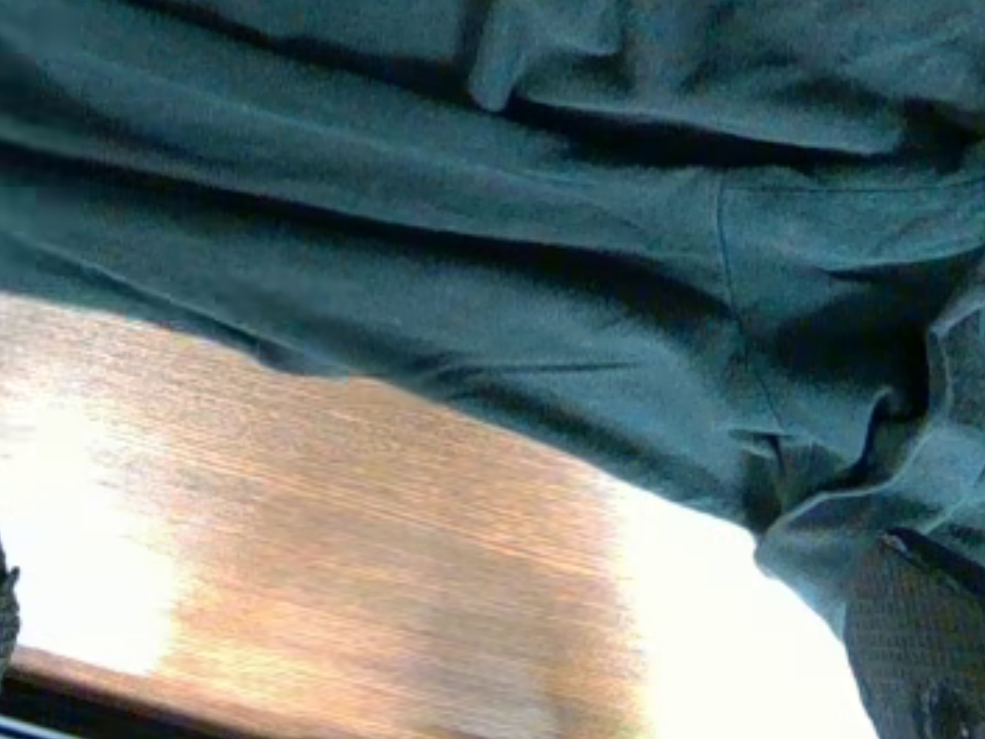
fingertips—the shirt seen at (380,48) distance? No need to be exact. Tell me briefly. Estimated at 215 mm.
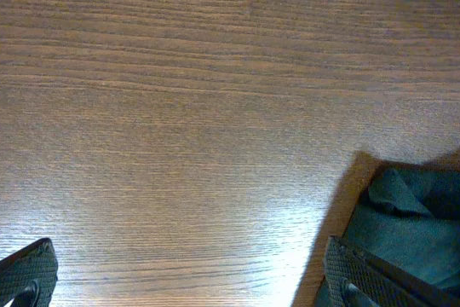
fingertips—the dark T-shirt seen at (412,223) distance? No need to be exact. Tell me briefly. Estimated at 222 mm.
